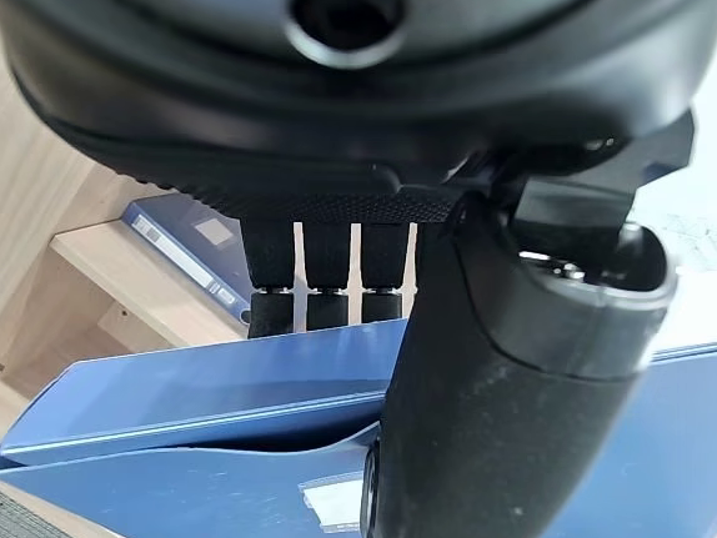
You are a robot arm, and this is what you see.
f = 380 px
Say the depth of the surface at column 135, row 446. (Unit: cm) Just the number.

10.4

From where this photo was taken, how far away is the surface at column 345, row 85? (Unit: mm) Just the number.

52

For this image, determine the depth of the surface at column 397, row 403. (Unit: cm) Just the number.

7.5

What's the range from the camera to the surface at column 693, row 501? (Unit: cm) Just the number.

14.4

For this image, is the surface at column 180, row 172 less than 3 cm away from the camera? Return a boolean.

false

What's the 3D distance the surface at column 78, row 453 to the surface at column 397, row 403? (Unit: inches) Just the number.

3.7

